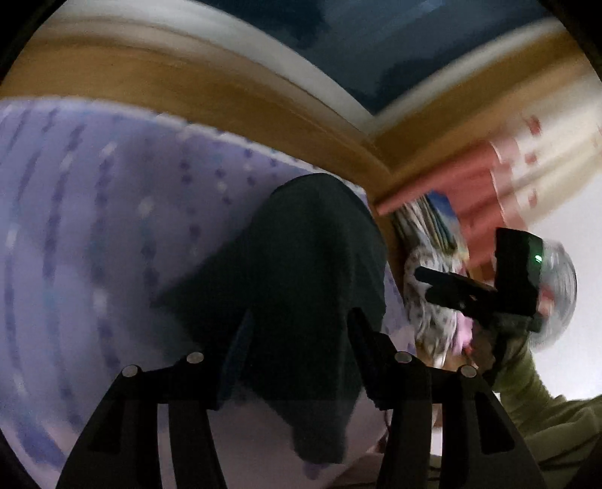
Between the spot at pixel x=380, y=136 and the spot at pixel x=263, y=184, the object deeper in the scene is the spot at pixel x=380, y=136.
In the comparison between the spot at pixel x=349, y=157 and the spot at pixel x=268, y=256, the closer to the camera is the spot at pixel x=268, y=256.
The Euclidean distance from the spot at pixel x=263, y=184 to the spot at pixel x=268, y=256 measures 0.132 meters.
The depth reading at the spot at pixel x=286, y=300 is 0.148 meters.
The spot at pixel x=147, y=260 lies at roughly 0.141 meters from the camera.
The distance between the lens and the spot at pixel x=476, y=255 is 0.567 meters.
